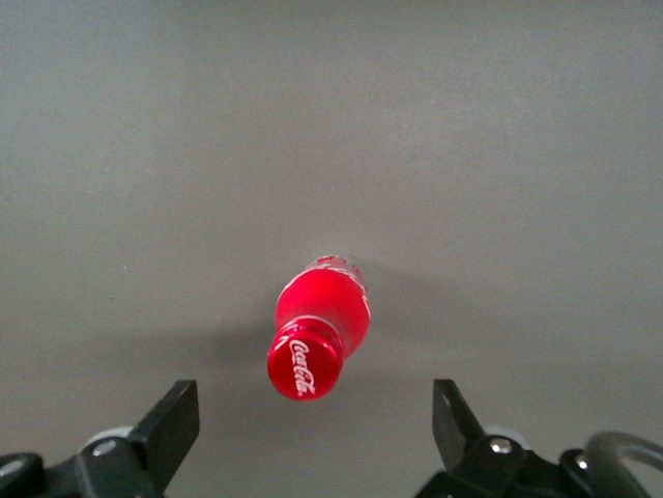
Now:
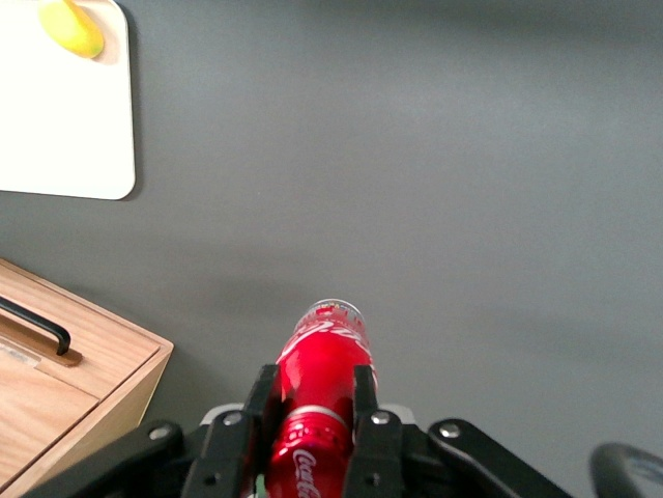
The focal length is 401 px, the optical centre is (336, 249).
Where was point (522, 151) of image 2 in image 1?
[551, 111]
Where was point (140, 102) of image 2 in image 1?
out of view
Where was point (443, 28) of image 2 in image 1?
out of view
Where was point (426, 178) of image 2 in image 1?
[399, 188]
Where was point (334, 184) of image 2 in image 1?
[245, 227]
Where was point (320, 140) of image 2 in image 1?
[208, 159]
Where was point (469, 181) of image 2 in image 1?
[473, 177]
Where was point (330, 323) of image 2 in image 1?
moved
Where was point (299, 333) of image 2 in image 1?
moved
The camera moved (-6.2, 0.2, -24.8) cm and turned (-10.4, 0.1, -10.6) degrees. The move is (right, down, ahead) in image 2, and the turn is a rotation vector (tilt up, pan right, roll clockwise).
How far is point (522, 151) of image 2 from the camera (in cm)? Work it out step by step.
Match in image 1: (551, 111)
Lens distortion: small
Corrected for the turn = (551, 111) rotated by (10.4, -0.1, 10.6) degrees = (596, 71)
Shift in y = 71 - 151 = -80 px
Pixels from centre = 71 - 249 = -178 px
Depth = (focal length * move down - pixels from centre * move ahead) / shift = (401 * 0.2 - (-178) * (-24.8)) / (-80) = (80.2 - 4414.4) / (-80) = -4334.2 / (-80) = 54.2 cm
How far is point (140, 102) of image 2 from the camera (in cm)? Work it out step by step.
Match in image 1: out of view, so can't triangulate
Depth: about 55.2 cm
